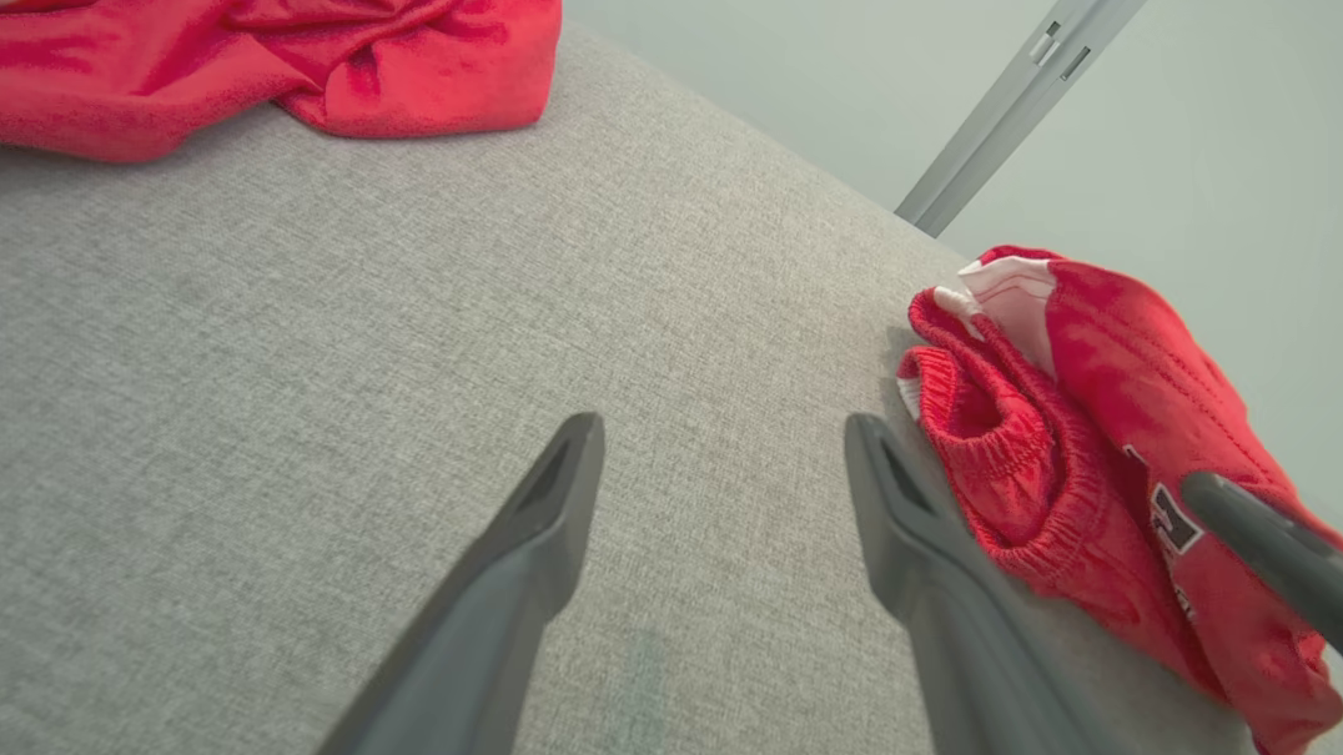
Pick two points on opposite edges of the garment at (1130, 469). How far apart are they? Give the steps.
True span: about 18.5 cm
Edge pixels: (975, 263), (1325, 729)
Span in the image = sqrt((1325 - 975)^2 + (729 - 263)^2) = 583 px
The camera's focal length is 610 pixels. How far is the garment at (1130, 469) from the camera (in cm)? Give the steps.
Depth = focal length * true span / span in the image = 610 * 18.5 / 583 = 19.4 cm
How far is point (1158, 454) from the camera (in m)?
0.17
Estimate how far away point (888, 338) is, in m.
0.27
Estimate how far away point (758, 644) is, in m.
0.16
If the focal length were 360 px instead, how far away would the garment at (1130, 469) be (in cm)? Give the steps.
Depth = focal length * true span / span in the image = 360 * 18.5 / 583 = 11.4 cm
